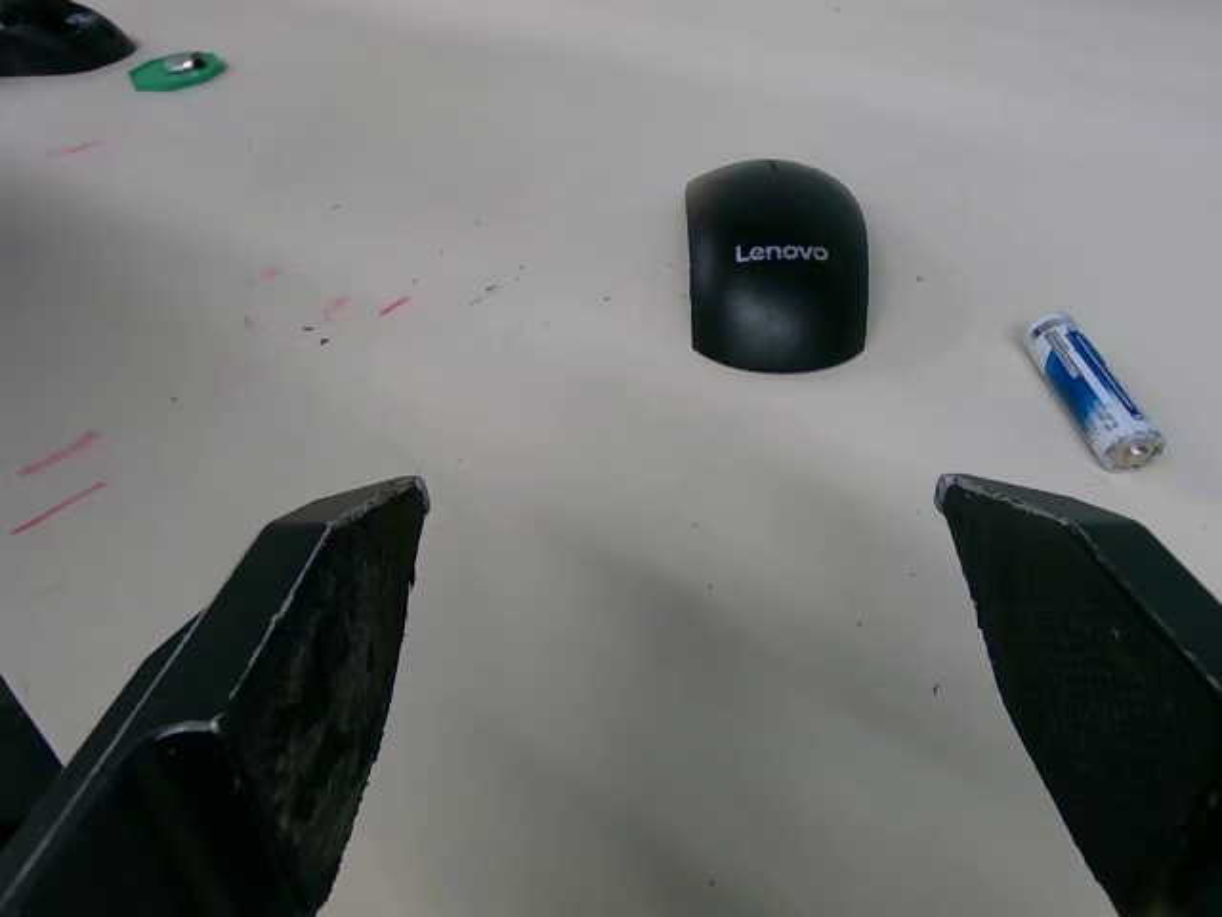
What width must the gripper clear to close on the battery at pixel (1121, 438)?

14 mm

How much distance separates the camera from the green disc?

412 mm

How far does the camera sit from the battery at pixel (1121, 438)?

177 mm

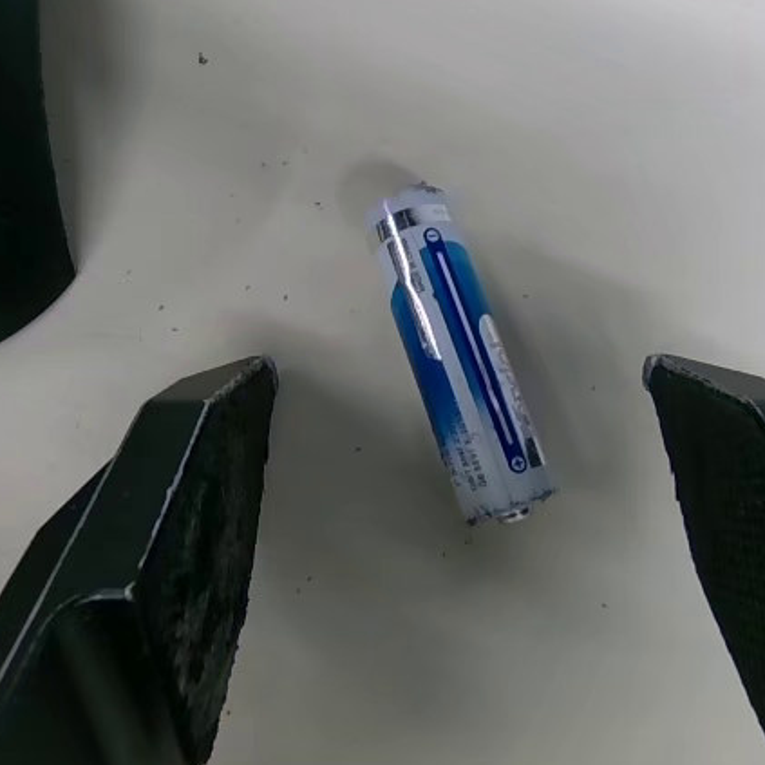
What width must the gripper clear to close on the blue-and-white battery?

13 mm

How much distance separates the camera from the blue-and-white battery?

96 mm

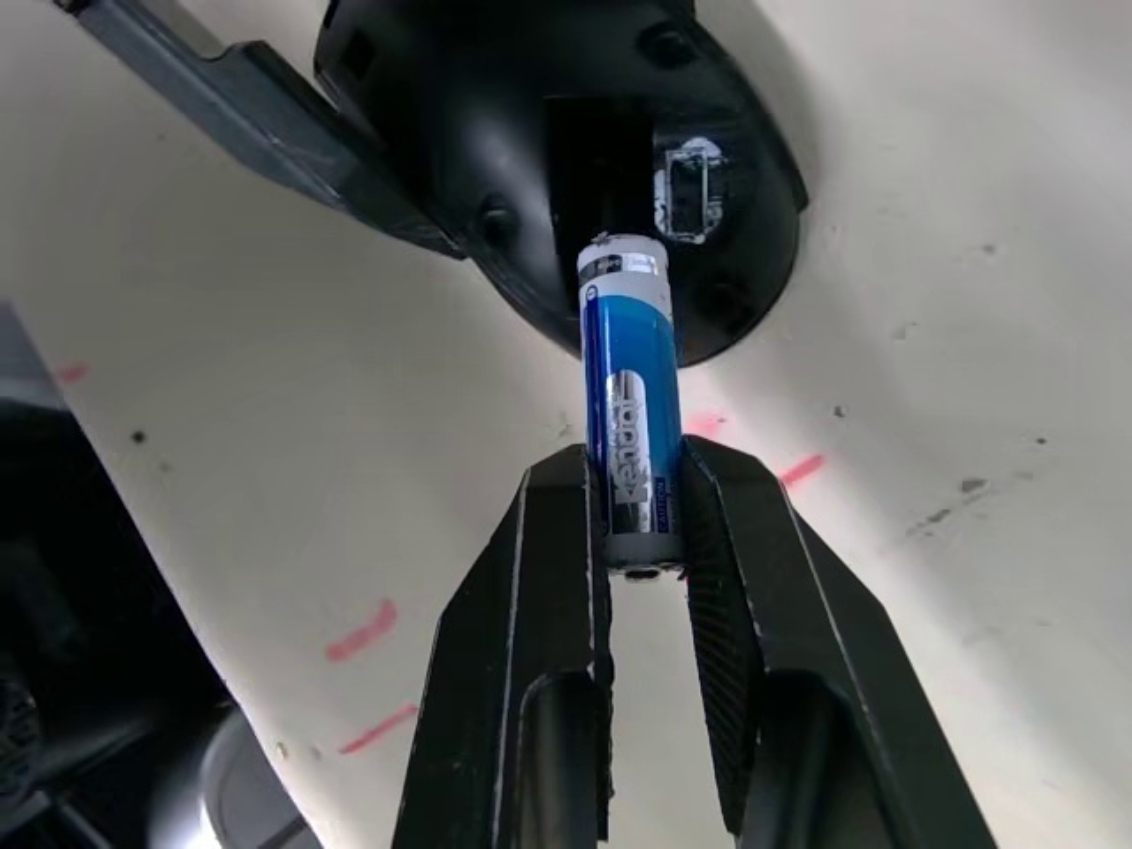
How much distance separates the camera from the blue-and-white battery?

104 mm

